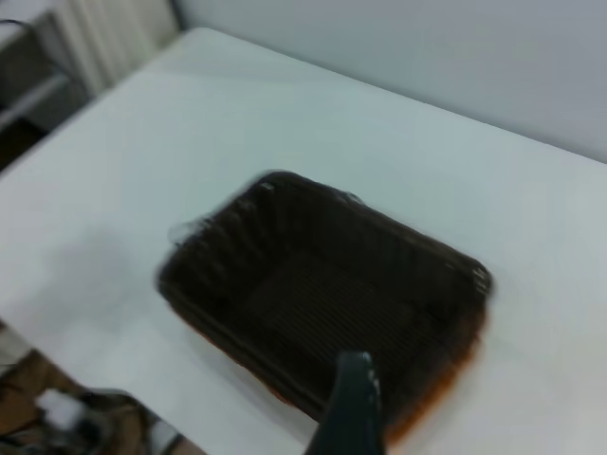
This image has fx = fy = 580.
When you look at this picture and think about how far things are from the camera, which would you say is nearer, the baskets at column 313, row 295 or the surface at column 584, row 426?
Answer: The closer one is the surface at column 584, row 426.
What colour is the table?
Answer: The table is white.
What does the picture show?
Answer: A dark, empty basket sits on a white table, with blurry cables and other items off the table's edge.
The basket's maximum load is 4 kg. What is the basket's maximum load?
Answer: The basket's maximum load is 4 kg.
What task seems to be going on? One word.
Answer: Unclear
